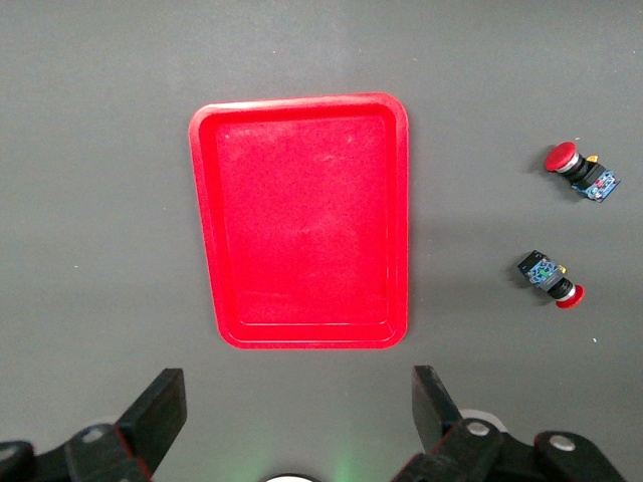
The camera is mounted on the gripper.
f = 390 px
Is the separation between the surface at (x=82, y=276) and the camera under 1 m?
yes
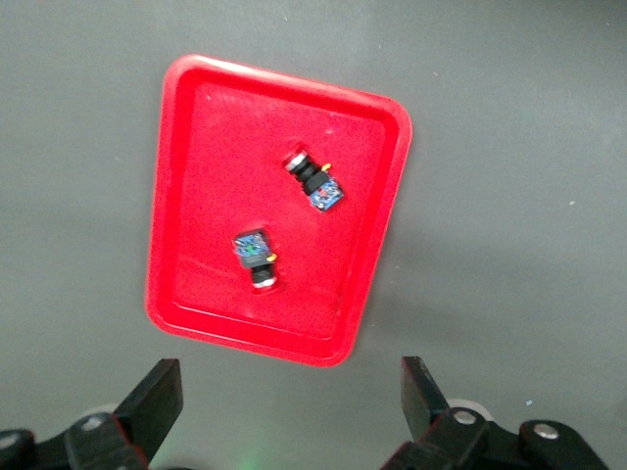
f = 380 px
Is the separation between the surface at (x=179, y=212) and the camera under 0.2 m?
no
